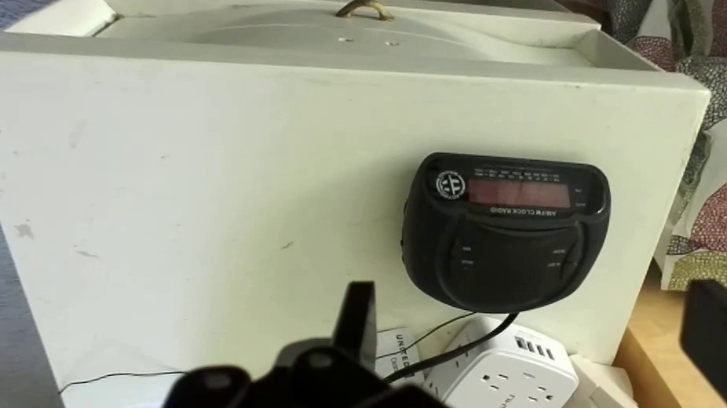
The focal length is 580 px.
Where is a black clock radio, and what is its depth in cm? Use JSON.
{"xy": [505, 216], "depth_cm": 35.9}
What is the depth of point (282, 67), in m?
0.335
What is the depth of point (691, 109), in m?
0.385
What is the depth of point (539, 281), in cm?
38.4
